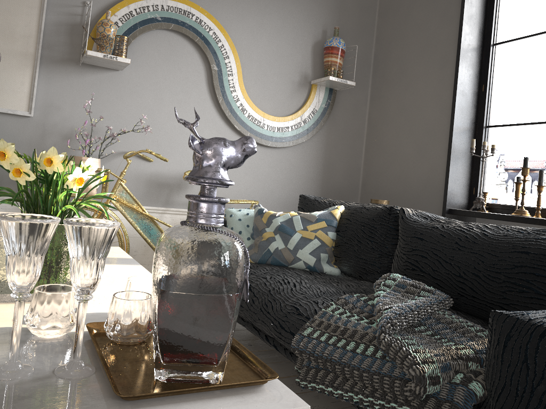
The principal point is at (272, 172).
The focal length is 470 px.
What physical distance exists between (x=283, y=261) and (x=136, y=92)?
161 centimetres

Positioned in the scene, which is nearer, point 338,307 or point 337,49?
point 338,307

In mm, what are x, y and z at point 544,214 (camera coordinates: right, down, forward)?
(1658, 260, 2879)

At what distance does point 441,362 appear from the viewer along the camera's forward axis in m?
1.16

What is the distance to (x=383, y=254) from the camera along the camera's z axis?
227 cm

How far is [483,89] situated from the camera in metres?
3.35

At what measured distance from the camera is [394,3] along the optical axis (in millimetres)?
3992

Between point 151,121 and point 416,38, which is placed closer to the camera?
point 151,121

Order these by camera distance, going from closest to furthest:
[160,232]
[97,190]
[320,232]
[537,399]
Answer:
[537,399]
[320,232]
[97,190]
[160,232]

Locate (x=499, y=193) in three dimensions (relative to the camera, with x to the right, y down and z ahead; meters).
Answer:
(17.90, 1.68, 37.30)

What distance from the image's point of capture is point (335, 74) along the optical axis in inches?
149

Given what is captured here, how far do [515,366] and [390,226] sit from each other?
125cm

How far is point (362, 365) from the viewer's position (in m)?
1.32

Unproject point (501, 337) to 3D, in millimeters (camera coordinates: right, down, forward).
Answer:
(520, 377, 1073)

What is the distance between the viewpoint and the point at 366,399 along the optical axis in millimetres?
1257

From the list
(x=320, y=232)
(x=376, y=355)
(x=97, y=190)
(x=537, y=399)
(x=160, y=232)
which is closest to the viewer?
(x=537, y=399)

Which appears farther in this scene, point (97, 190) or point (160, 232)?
point (160, 232)

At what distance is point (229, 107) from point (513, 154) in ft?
125

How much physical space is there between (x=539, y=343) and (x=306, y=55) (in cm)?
314

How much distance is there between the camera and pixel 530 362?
3.29 ft

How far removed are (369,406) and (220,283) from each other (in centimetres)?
82

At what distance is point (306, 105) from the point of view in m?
3.80

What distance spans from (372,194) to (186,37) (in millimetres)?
1954
